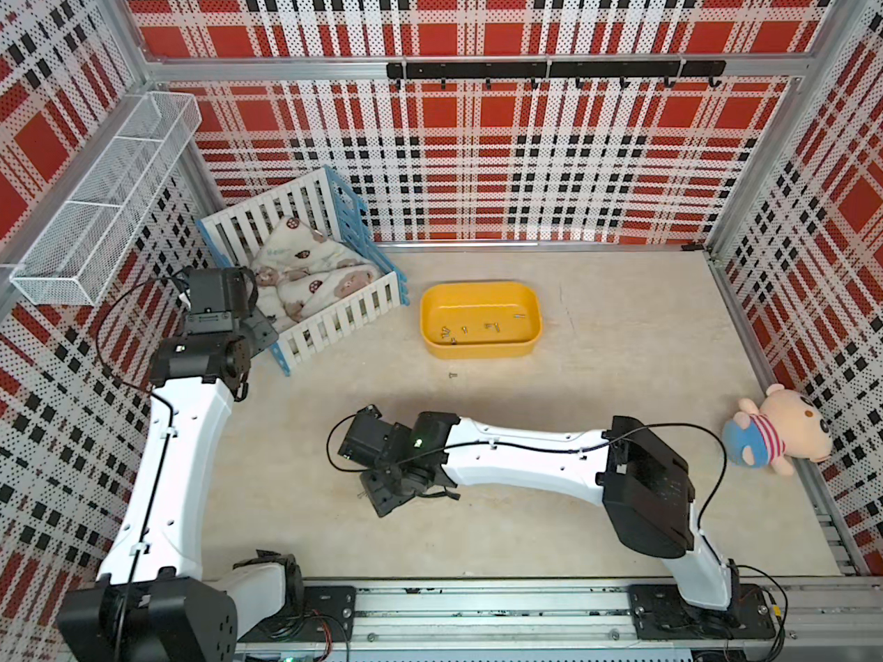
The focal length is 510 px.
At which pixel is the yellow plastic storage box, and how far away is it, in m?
(460, 320), 1.089 m
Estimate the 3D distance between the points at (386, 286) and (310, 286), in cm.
16.2
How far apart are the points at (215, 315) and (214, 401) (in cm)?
11.9
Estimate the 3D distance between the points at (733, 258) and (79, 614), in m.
1.31
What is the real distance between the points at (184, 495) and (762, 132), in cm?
116.2
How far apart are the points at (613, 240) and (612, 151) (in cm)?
25.1
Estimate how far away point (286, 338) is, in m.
0.96
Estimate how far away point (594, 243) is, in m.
1.29
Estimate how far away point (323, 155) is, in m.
1.10
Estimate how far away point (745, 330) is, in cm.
113.9
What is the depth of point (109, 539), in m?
0.84
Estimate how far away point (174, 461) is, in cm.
44.3
